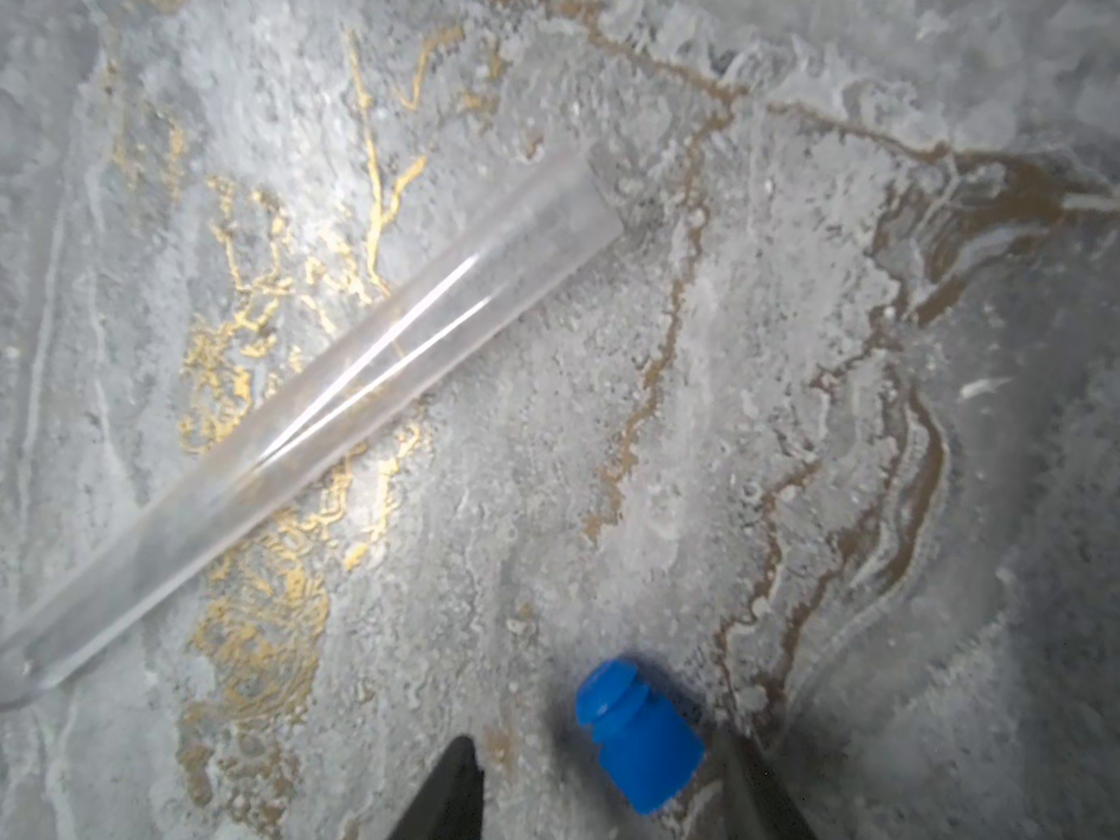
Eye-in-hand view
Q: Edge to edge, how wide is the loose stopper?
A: 16 mm
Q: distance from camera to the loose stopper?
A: 100 mm
